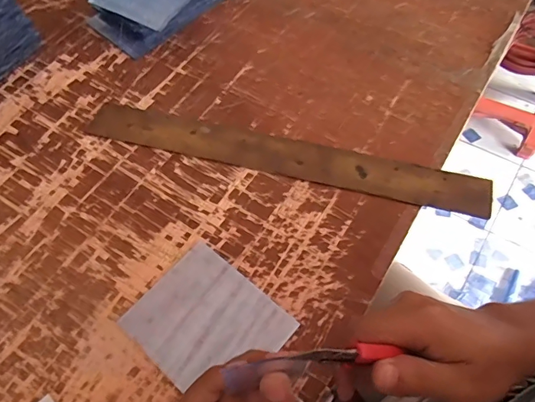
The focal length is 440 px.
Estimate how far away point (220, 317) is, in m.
0.39
